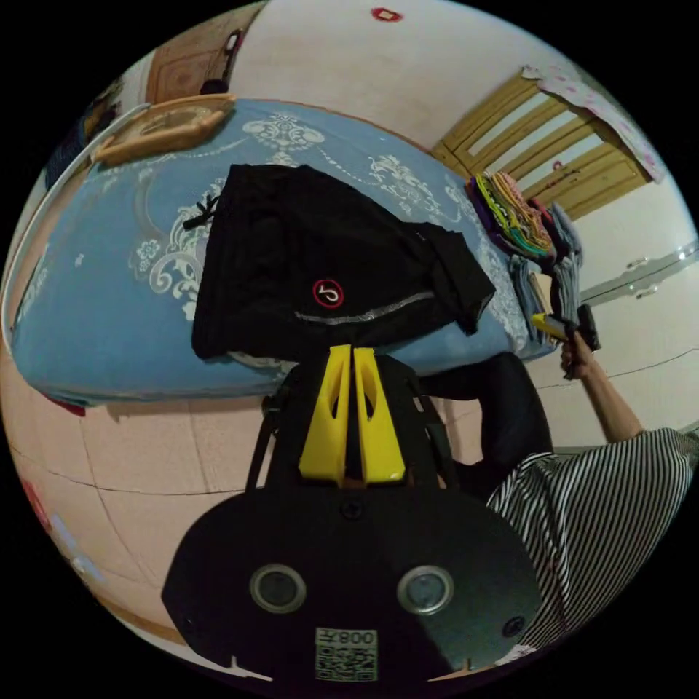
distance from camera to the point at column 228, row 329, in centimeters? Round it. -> 18
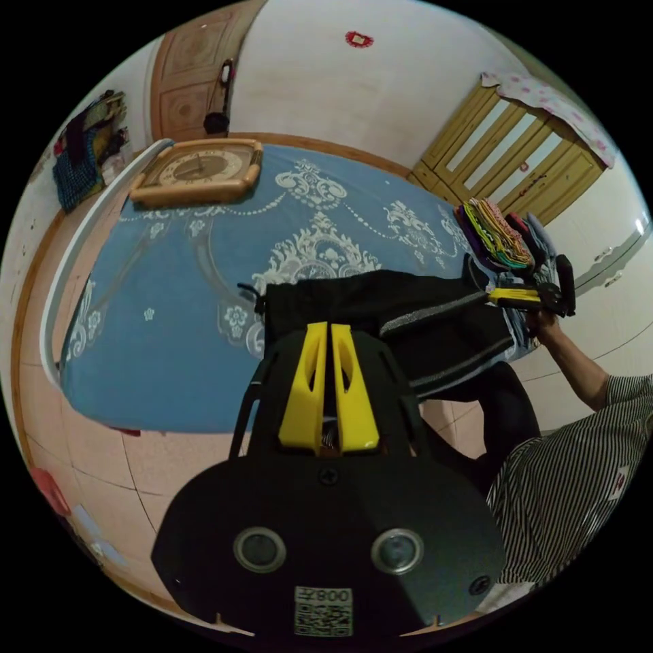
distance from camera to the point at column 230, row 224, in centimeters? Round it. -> 34
